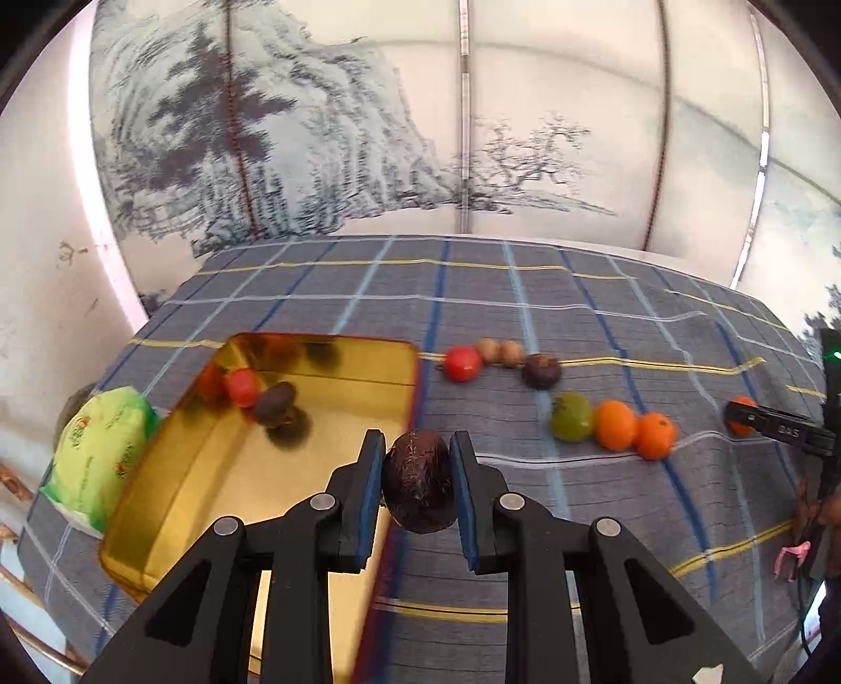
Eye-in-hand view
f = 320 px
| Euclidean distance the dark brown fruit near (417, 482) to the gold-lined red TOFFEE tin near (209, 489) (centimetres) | 19.6 |
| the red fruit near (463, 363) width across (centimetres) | 3.5 |
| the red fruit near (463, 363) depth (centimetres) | 27.0 |
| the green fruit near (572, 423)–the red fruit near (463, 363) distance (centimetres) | 10.3 |
